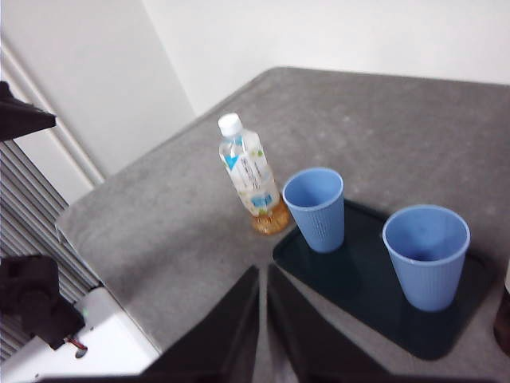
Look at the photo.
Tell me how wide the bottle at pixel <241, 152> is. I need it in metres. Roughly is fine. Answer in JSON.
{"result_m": 0.06}
